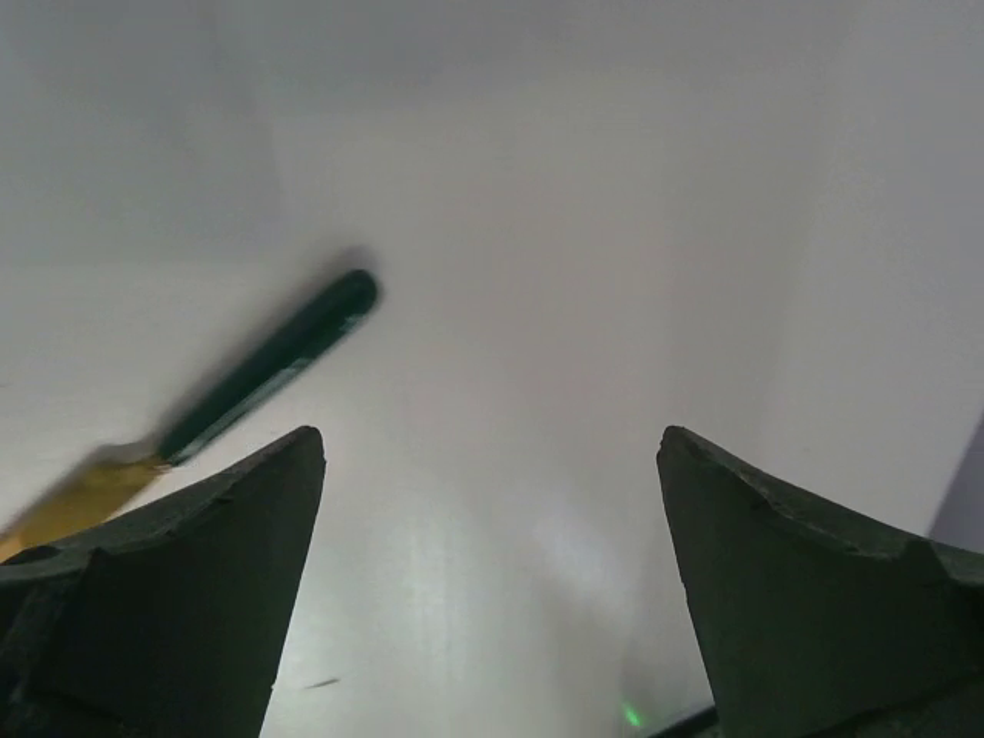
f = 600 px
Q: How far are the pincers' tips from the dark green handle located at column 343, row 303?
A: 6.2 cm.
